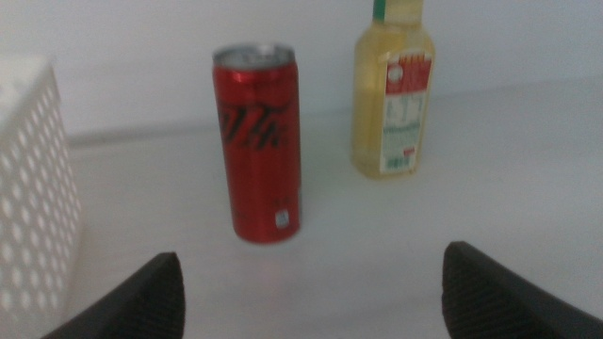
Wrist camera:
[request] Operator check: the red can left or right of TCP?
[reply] Left.
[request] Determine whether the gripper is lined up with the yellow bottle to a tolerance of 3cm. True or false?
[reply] False.
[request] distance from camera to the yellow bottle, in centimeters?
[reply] 37.4cm.
